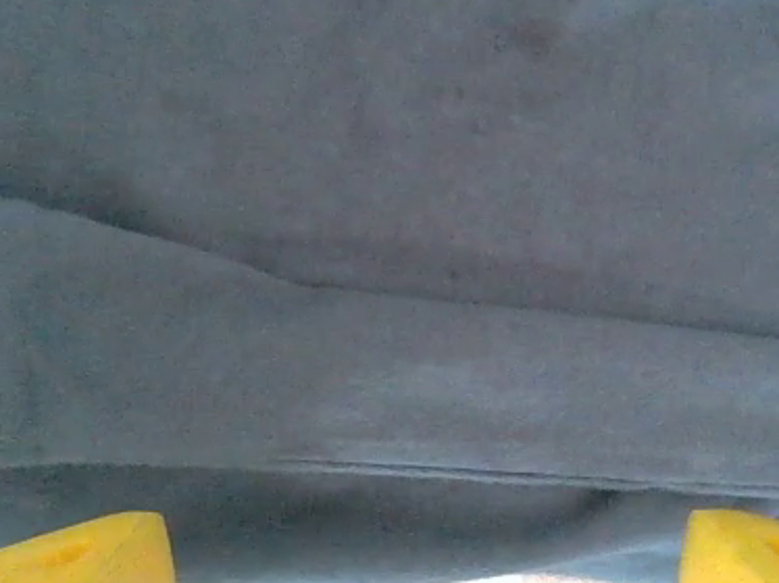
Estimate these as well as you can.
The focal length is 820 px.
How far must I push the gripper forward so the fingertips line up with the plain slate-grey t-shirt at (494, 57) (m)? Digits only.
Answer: 0.12
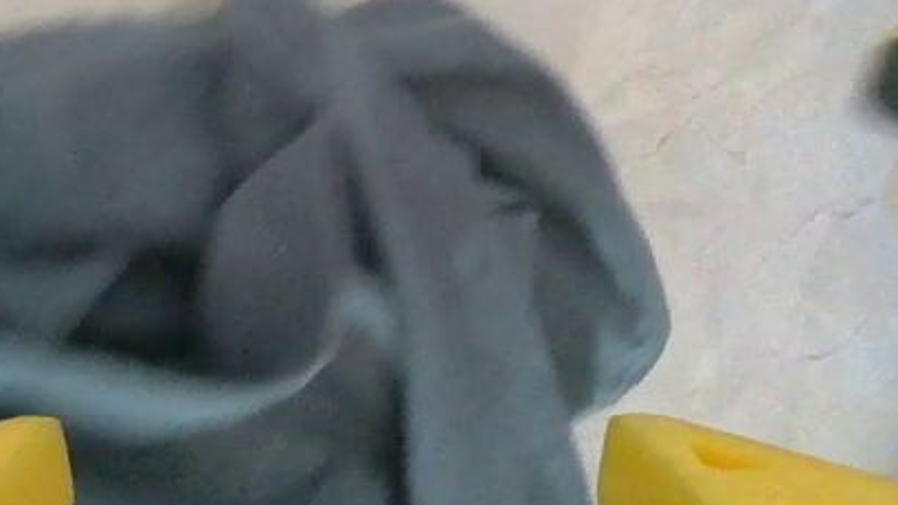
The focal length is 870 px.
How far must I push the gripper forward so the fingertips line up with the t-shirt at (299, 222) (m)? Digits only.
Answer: 0.09
